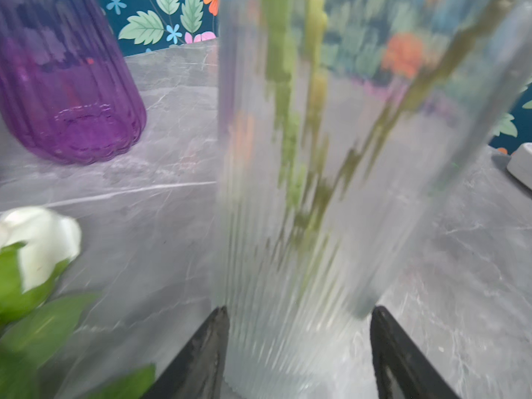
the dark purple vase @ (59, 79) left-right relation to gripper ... Left.
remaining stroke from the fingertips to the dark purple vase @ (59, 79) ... 15.0 centimeters.
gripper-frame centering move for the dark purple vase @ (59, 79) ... Left: 18.8 centimeters / up: 6.6 centimeters.
